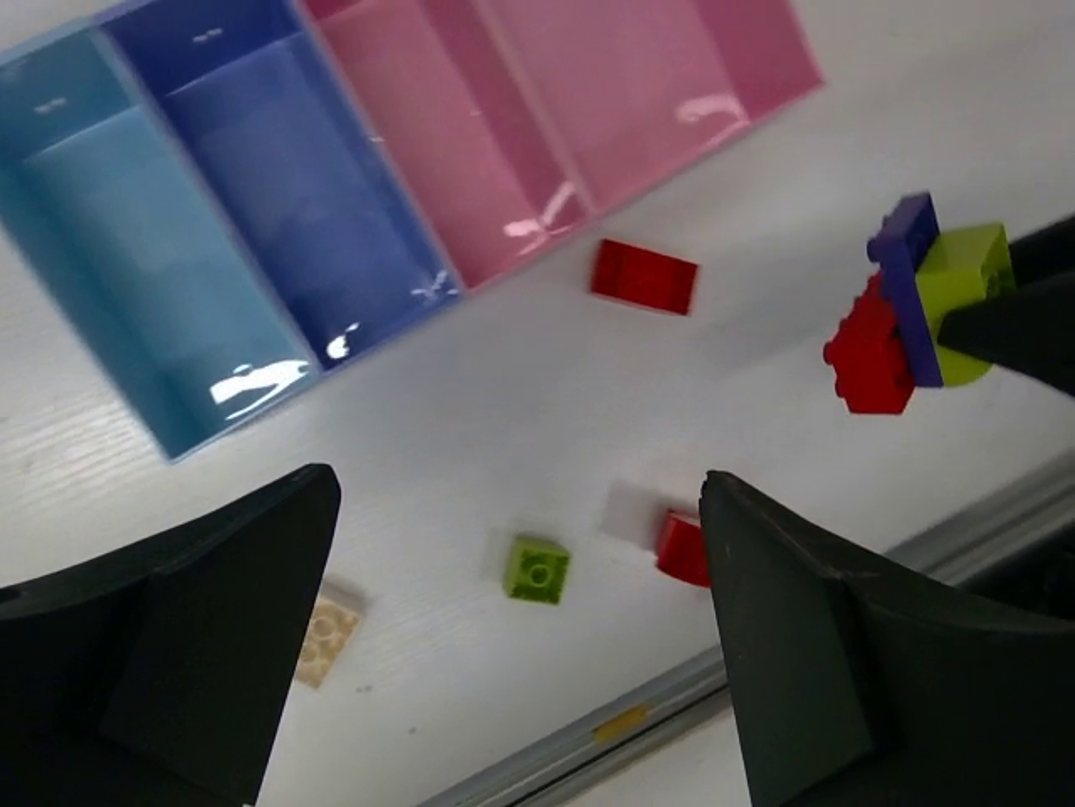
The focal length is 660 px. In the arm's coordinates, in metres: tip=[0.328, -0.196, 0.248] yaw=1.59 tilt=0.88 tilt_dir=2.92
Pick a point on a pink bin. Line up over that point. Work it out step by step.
Pink bin: pixel (524, 116)
Going straight down, the gripper lands at: (416, 422)
Error right in the image ≈ 0.046 m
Error up in the image ≈ 0.151 m
Image right, in the arm's axes = (cos(yaw), sin(yaw)) = (cos(1.59), sin(1.59)) = (-0.019, 1.000)
Image up, in the arm's axes = (-sin(yaw), cos(yaw)) = (-1.000, -0.019)
Move = error right × image right + error up × image up = 0.046 × (-0.019, 1.000) + 0.151 × (-1.000, -0.019) = (-0.152, 0.043) m
New position = tip + move = (0.328, -0.196) + (-0.152, 0.043) = (0.176, -0.153) m
Distance to move = √((-0.152)² + 0.043²) = 0.158 m
Lined up before moving (within 0.02 m)? 0.158 ≥ 0.02, so no
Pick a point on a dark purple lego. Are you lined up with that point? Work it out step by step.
Dark purple lego: pixel (904, 239)
Going straight down, the gripper lands at: (416, 422)
Error right in the image ≈ 0.140 m
Error up in the image ≈ 0.070 m
Image right, in the arm's axes = (cos(yaw), sin(yaw)) = (cos(1.59), sin(1.59)) = (-0.019, 1.000)
Image up, in the arm's axes = (-sin(yaw), cos(yaw)) = (-1.000, -0.019)
Move = error right × image right + error up × image up = 0.140 × (-0.019, 1.000) + 0.070 × (-1.000, -0.019) = (-0.073, 0.139) m
New position = tip + move = (0.328, -0.196) + (-0.073, 0.139) = (0.255, -0.057) m
Distance to move = √((-0.073)² + 0.139²) = 0.157 m
Lined up (within 0.02 m)? 0.157 ≥ 0.02, so no
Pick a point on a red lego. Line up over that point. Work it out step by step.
Red lego: pixel (632, 276)
Going straight down, the gripper lands at: (416, 422)
Error right in the image ≈ 0.123 m
Error up in the image ≈ 0.085 m
Image right, in the arm's axes = (cos(yaw), sin(yaw)) = (cos(1.59), sin(1.59)) = (-0.019, 1.000)
Image up, in the arm's axes = (-sin(yaw), cos(yaw)) = (-1.000, -0.019)
Move = error right × image right + error up × image up = 0.123 × (-0.019, 1.000) + 0.085 × (-1.000, -0.019) = (-0.087, 0.121) m
New position = tip + move = (0.328, -0.196) + (-0.087, 0.121) = (0.241, -0.075) m
Distance to move = √((-0.087)² + 0.121²) = 0.149 m
Lined up before moving (within 0.02 m)? 0.149 ≥ 0.02, so no
